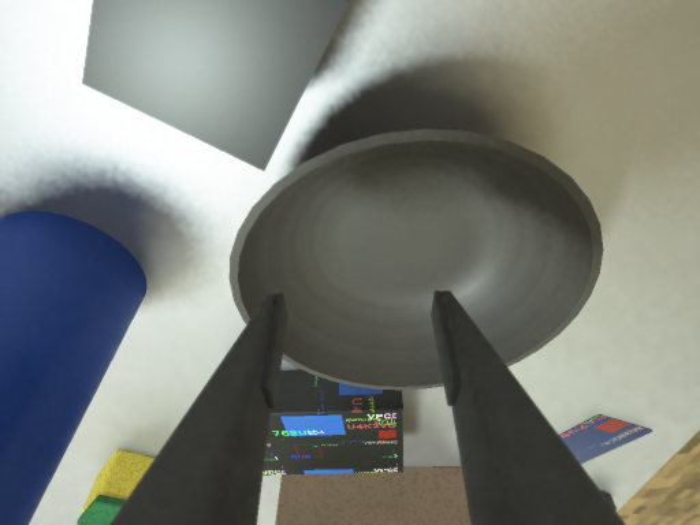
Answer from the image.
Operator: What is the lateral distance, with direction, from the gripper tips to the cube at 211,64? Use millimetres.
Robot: Left 32 millimetres
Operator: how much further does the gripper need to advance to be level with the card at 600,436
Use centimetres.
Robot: 5.6 centimetres
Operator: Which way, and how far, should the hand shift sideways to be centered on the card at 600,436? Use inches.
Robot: Right 7.1 inches
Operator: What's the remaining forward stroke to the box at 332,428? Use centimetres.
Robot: 3.0 centimetres
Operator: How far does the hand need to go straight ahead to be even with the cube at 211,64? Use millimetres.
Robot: 12 millimetres
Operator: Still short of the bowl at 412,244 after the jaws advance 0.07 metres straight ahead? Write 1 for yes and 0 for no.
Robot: 0
